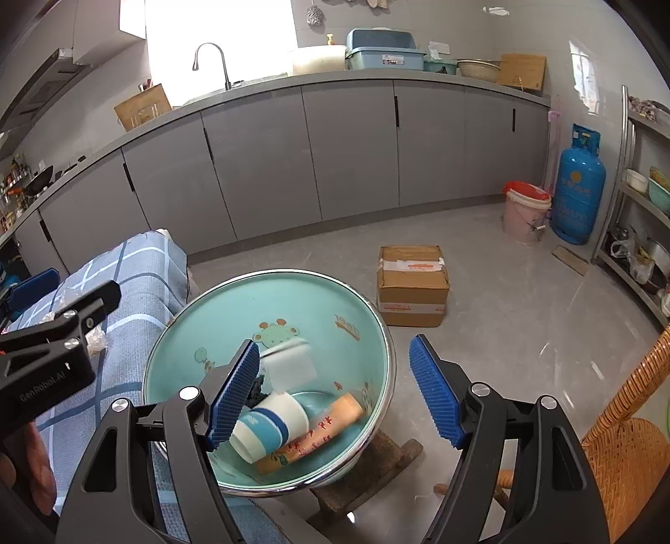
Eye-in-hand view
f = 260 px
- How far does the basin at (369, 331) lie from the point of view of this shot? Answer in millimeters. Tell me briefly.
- About 220 millimeters from the camera.
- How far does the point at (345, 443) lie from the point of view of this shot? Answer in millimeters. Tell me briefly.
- About 284 millimeters from the camera.
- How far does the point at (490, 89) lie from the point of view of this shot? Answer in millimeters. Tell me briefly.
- About 907 millimeters from the camera.
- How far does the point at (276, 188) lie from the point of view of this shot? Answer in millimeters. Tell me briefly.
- About 1095 millimeters from the camera.
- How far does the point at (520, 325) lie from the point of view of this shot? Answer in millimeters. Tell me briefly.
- About 721 millimeters from the camera.
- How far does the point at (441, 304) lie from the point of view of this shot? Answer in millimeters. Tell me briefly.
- About 720 millimeters from the camera.
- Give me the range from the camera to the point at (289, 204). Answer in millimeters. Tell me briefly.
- It's about 1154 millimeters away.
